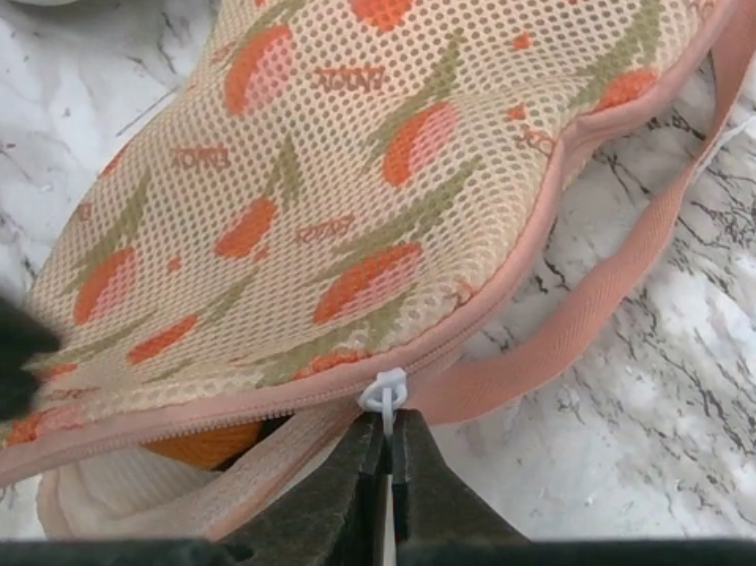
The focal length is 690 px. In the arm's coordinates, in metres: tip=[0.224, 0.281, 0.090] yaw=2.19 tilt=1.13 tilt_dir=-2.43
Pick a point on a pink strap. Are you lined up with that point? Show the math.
Pink strap: pixel (479, 385)
Where the gripper would land, going straight down: (442, 447)
Gap right in the picture ≈ 0.014 m
Gap up in the picture ≈ 0.017 m
Picture right, in the arm's axes = (cos(yaw), sin(yaw)) = (cos(2.19), sin(2.19)) = (-0.580, 0.814)
Picture up, in the arm's axes = (-sin(yaw), cos(yaw)) = (-0.814, -0.580)
Move = gap right × picture right + gap up × picture up = 0.014 × (-0.580, 0.814) + 0.017 × (-0.814, -0.580) = (-0.022, 0.002) m
Target = tip + move = (0.224, 0.281) + (-0.022, 0.002) = (0.202, 0.283) m
Distance to move = √((-0.022)² + 0.002²) = 0.022 m
Lined up (within 0.02 m)? 0.022 ≥ 0.02, so no
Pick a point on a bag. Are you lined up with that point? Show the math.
Bag: pixel (302, 240)
Where the gripper would land, going straight down: (442, 447)
Gap right in the picture ≈ -0.028 m
Gap up in the picture ≈ 0.051 m
Picture right, in the arm's axes = (cos(yaw), sin(yaw)) = (cos(2.19), sin(2.19)) = (-0.580, 0.814)
Picture up, in the arm's axes = (-sin(yaw), cos(yaw)) = (-0.814, -0.580)
Move = gap right × picture right + gap up × picture up = -0.028 × (-0.580, 0.814) + 0.051 × (-0.814, -0.580) = (-0.025, -0.052) m
Target = tip + move = (0.224, 0.281) + (-0.025, -0.052) = (0.199, 0.229) m
Distance to move = √((-0.025)² + (-0.052)²) = 0.058 m
Lined up (within 0.02 m)? 0.058 ≥ 0.02, so no
